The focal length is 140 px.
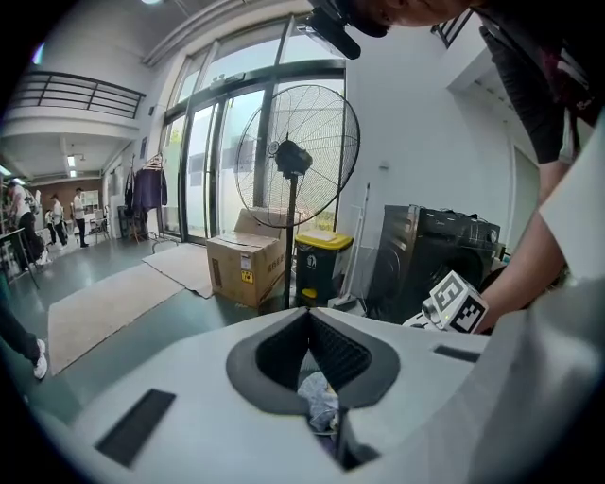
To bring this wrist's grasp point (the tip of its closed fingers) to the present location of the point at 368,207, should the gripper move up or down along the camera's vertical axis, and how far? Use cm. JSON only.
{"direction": "up", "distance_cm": 33.9}

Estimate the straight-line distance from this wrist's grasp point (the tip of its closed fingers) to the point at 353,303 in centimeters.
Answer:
113.5

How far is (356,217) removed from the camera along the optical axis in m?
1.251

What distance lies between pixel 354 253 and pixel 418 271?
19.17 inches

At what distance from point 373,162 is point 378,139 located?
0.739 feet

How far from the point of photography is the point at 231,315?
35.09 inches

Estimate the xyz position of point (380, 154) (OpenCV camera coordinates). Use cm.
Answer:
(67.1, -75.4, 107.7)

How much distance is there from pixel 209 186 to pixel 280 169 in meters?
1.683

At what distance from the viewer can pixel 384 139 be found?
1032 mm

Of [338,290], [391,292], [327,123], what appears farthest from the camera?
[327,123]

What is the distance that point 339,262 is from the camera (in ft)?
3.497

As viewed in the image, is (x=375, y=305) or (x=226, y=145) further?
(x=226, y=145)

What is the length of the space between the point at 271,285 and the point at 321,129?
171.6 cm

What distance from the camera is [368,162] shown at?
1.118 metres

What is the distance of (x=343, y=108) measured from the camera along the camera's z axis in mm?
1226

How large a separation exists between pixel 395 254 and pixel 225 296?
1.281m

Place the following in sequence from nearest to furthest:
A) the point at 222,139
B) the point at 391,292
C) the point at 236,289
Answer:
the point at 391,292
the point at 236,289
the point at 222,139

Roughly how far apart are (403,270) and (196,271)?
6.005 ft

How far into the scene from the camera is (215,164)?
1684mm

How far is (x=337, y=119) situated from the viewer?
1312 millimetres

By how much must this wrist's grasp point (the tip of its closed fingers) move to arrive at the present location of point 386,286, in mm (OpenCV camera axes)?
(484, 238, 666)

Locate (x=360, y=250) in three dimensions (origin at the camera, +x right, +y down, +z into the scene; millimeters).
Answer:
(452, 97, 1116)

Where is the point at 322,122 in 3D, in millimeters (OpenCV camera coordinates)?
(202, -1331, 1354)

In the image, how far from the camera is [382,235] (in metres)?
0.953

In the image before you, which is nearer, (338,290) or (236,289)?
(236,289)

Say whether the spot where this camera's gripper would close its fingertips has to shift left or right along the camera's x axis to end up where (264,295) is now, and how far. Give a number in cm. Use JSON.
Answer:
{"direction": "left", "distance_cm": 33.1}

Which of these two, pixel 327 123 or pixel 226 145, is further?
pixel 226 145
